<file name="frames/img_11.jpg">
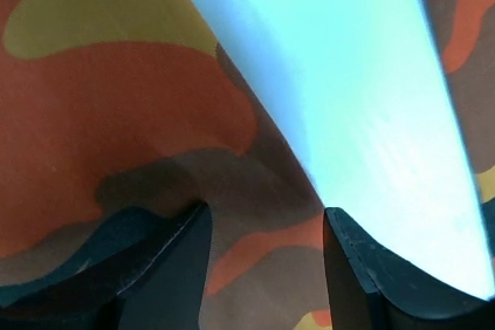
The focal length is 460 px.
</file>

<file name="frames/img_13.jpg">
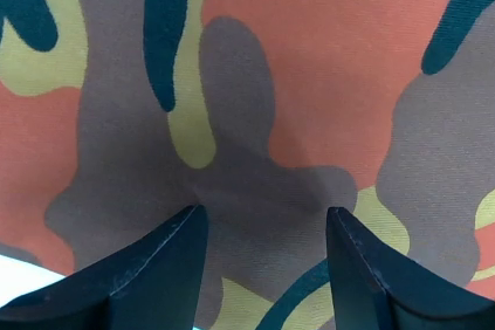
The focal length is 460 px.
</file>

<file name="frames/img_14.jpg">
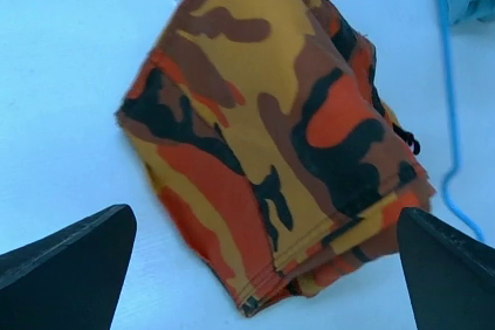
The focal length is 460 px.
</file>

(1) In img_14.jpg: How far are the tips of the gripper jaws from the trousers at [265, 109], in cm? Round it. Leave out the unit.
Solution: 16
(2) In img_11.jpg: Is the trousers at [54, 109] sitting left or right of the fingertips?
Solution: left
